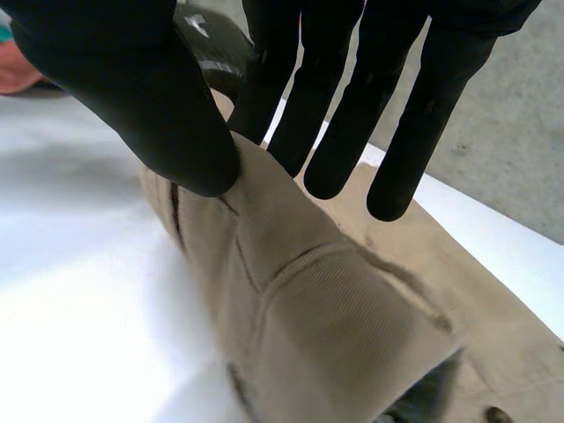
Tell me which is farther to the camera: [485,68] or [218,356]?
[485,68]

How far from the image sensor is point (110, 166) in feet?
1.573

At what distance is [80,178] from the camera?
0.452 meters

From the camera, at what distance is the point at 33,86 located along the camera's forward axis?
566mm

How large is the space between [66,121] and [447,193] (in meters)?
0.665

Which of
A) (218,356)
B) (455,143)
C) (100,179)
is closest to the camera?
(218,356)

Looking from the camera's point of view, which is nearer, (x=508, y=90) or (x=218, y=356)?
(x=218, y=356)

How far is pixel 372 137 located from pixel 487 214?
0.887ft

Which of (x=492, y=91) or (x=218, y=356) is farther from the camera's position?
(x=492, y=91)

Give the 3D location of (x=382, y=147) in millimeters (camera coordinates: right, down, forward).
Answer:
(222, -130, 741)

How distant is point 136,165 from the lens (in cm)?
49.4

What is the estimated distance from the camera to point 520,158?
23.82 inches

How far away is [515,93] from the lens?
58.0 cm

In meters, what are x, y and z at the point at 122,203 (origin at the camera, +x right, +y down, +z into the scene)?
(-0.198, -0.007, 0.439)

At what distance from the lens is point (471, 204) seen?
2.121 feet

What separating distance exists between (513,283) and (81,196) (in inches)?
24.29

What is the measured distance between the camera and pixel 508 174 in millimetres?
624

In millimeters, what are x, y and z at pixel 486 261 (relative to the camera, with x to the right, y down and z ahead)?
(323, 82, 538)

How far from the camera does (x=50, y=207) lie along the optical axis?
0.409m

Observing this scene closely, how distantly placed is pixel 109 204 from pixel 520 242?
649 millimetres

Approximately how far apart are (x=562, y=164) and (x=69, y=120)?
79.8cm

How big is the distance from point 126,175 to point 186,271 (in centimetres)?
18.0

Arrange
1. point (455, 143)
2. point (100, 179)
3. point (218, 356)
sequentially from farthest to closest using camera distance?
point (455, 143)
point (100, 179)
point (218, 356)
